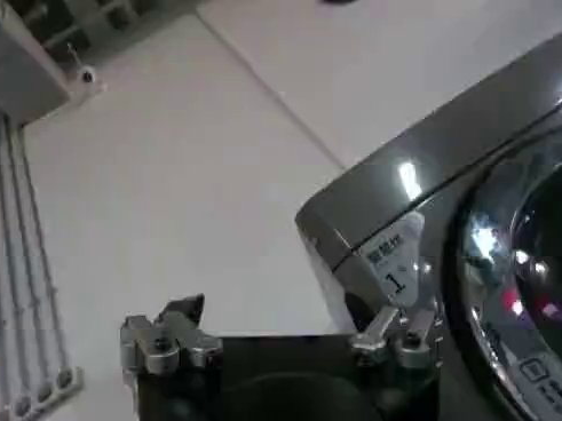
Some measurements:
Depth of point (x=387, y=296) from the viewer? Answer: 58.2 cm
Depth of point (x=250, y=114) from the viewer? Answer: 194.6 cm
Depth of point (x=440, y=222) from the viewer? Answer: 62.0 cm
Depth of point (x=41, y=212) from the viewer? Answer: 191.2 cm
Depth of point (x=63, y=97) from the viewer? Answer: 240.8 cm
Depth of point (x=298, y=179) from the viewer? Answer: 165.9 cm
